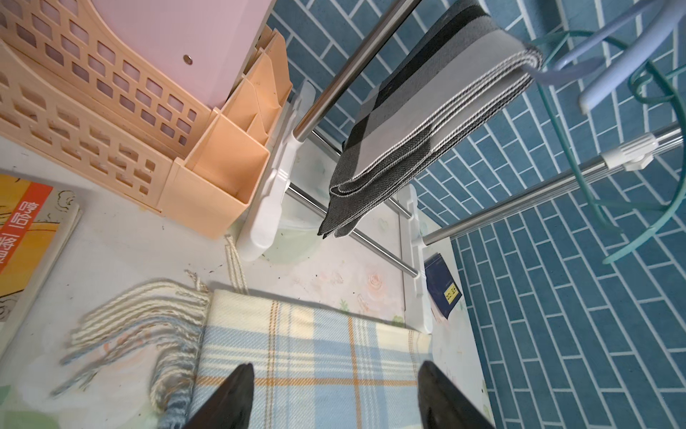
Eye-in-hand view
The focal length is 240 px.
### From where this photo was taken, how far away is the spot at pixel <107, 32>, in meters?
0.208 m

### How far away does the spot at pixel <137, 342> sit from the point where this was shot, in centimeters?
21.3 cm

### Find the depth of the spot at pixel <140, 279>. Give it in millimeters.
232 mm

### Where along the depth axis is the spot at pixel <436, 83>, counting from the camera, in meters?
0.239 m

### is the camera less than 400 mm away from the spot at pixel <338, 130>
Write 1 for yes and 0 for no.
0

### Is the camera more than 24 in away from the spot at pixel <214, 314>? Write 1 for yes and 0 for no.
0

